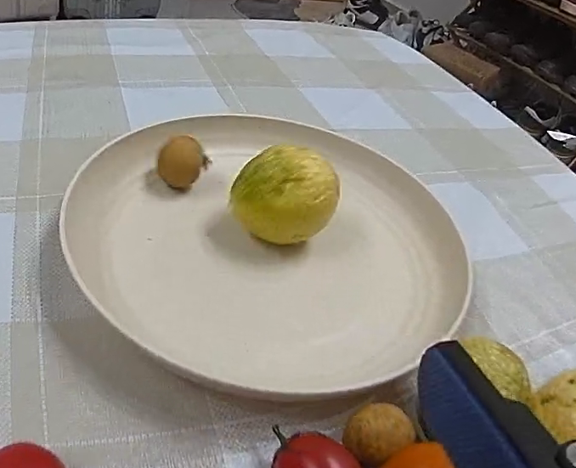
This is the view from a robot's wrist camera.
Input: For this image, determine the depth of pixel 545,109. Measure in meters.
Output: 1.753 m or so.
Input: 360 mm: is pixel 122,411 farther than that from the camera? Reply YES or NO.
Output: NO
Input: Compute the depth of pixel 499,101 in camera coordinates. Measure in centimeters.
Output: About 187.5 cm from the camera.
